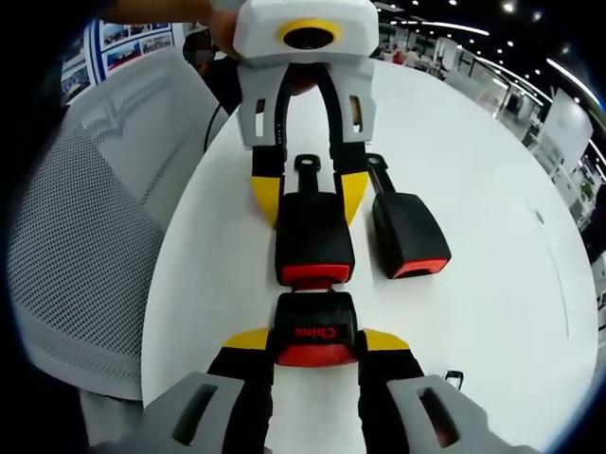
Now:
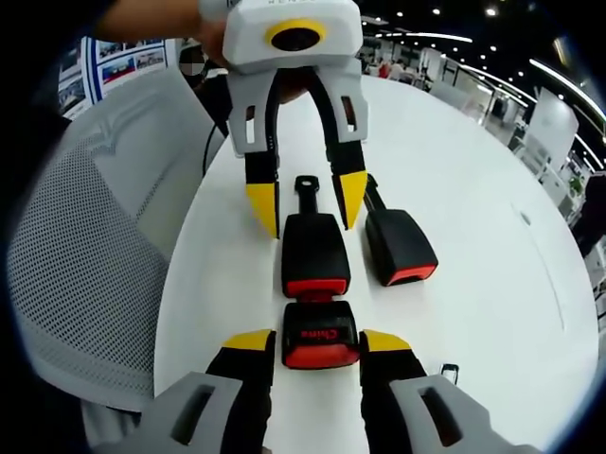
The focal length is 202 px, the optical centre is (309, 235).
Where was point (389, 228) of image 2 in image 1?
[398, 215]
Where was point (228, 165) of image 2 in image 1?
[232, 146]
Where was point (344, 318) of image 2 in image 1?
[344, 314]
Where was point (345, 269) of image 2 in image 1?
[348, 253]
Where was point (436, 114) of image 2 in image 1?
[450, 104]
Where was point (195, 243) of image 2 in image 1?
[192, 225]
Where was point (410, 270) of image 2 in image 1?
[419, 263]
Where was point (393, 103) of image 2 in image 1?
[407, 89]
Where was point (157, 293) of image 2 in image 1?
[154, 276]
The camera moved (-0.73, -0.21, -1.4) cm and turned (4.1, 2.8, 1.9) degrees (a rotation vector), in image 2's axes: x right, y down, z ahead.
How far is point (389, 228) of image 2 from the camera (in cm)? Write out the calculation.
In image 1: (398, 215)
Lens distortion: too large to triangulate
Depth by eye ≈ 17.3 cm
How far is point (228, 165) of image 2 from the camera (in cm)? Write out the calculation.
In image 1: (232, 146)
Lens distortion: too large to triangulate
Depth by eye ≈ 27.5 cm
